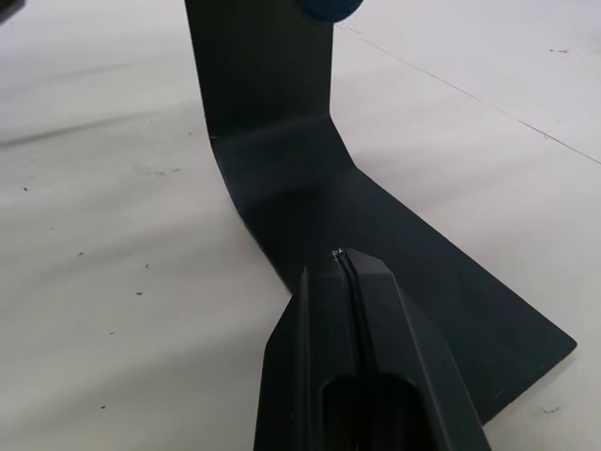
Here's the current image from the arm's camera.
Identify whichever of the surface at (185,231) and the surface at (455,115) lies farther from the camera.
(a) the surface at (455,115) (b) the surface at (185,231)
(a) the surface at (455,115)
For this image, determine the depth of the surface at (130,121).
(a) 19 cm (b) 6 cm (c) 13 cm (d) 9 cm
(a) 19 cm
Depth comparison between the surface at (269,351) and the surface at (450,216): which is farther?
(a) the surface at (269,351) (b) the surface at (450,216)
(b) the surface at (450,216)
